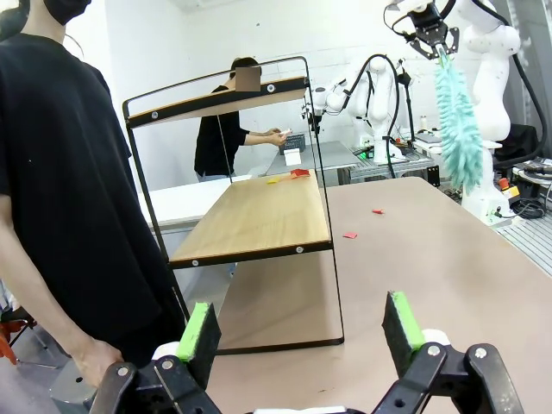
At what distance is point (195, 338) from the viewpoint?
11.2cm

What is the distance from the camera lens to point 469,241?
0.574 metres

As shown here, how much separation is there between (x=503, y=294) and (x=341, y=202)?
59.9cm

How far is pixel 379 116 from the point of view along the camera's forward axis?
1.918 m

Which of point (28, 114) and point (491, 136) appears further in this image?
point (491, 136)

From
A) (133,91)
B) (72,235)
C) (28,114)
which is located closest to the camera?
(28,114)

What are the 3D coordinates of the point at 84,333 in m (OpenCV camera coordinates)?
(-0.341, 0.214, 0.449)

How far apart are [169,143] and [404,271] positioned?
2243 millimetres

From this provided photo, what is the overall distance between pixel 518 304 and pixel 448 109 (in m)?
0.338

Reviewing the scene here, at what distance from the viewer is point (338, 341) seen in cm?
39.7

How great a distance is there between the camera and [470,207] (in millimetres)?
904

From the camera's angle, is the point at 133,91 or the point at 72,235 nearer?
the point at 72,235

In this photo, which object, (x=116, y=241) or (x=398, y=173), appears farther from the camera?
(x=398, y=173)

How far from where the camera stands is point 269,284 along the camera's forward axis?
58.0cm

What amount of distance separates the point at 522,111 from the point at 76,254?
387.8cm

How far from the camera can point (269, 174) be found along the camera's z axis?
6.522 ft

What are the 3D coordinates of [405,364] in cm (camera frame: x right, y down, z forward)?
(4.8, 5.7, 10.0)

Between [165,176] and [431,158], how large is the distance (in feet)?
6.250

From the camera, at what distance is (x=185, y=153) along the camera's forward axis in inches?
103.79

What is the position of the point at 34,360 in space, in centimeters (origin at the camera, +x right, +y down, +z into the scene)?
(-166.8, 102.2, 148.4)

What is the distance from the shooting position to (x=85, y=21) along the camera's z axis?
133.3 cm

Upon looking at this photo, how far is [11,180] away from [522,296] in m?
0.819

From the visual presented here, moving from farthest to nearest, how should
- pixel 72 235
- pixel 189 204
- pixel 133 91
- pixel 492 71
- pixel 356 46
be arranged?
pixel 356 46
pixel 133 91
pixel 189 204
pixel 492 71
pixel 72 235
